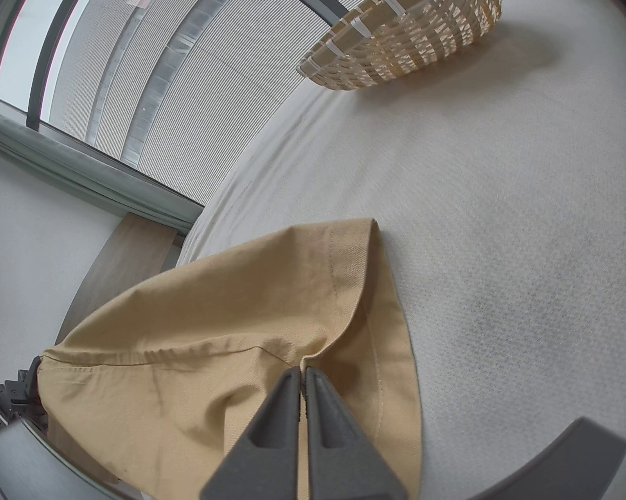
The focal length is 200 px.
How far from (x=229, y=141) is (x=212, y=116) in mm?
178

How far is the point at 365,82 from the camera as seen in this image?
6.42 inches

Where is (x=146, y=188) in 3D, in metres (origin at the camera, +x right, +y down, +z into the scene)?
(-1.031, -0.402, 1.010)

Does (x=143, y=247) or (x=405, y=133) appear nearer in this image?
(x=405, y=133)

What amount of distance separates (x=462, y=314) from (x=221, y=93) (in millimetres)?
1287

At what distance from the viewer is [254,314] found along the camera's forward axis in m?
0.121

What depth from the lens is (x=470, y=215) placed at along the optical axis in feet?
0.263

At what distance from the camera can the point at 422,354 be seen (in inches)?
2.83

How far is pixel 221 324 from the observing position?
0.126 m

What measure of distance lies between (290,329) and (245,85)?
122.9 cm

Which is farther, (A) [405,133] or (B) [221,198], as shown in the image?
(B) [221,198]

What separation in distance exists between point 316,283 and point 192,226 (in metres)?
1.452

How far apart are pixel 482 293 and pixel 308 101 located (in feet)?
1.687

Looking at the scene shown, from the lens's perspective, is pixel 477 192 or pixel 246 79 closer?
pixel 477 192

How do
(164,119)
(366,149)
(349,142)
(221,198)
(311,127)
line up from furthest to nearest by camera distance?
(164,119)
(221,198)
(311,127)
(349,142)
(366,149)

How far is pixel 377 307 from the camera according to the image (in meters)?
0.091

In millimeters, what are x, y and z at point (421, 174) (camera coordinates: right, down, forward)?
(65, -46, 111)

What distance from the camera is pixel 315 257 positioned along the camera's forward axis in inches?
4.23

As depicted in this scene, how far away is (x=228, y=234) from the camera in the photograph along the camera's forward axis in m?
0.386

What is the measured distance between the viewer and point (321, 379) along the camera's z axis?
72mm

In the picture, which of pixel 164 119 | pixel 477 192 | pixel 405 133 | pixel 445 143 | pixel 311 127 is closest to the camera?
pixel 477 192

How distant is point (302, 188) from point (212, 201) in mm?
944

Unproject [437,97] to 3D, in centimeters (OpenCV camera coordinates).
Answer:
(9.9, -12.1, 12.5)
